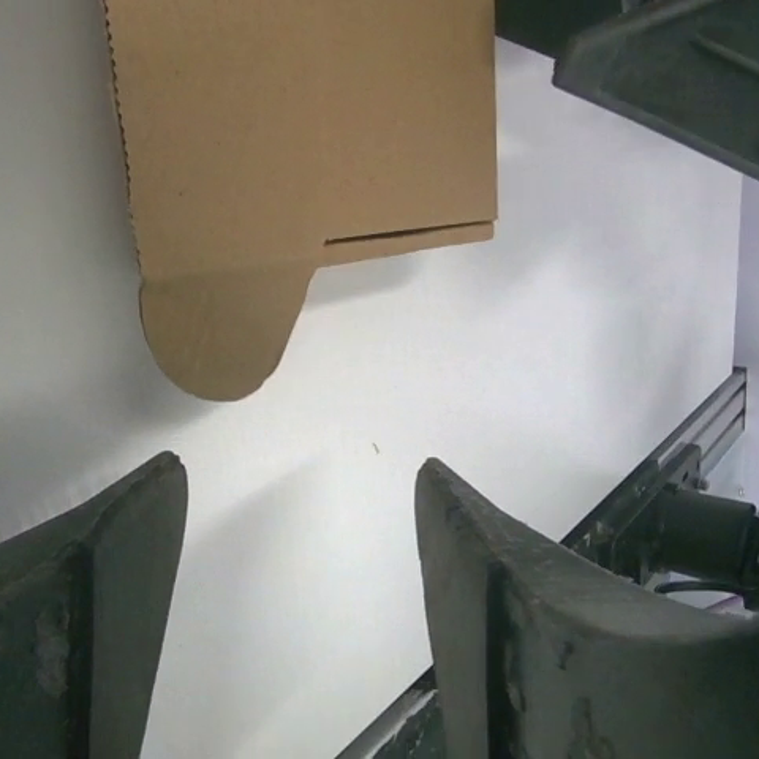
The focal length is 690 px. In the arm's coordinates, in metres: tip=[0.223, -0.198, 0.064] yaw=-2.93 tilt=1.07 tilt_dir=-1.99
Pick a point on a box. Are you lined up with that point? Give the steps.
Box: pixel (305, 109)
Spot straight below the gripper: (145, 430)
Offset right in the picture ≈ 0.013 m
Offset up in the picture ≈ 0.079 m
Picture right, in the arm's axes = (cos(yaw), sin(yaw)) = (cos(-2.93), sin(-2.93)) = (-0.978, -0.210)
Picture up, in the arm's axes = (-sin(yaw), cos(yaw)) = (0.210, -0.978)
Move = offset right · picture right + offset up · picture up = 0.013 · (-0.978, -0.210) + 0.079 · (0.210, -0.978) = (0.004, -0.080) m
Target = tip + move = (0.223, -0.198) + (0.004, -0.080) = (0.227, -0.278) m
Distance to move = √(0.004² + (-0.080)²) = 0.080 m
Lined up (within 0.02 m)? 0.080 ≥ 0.02, so no
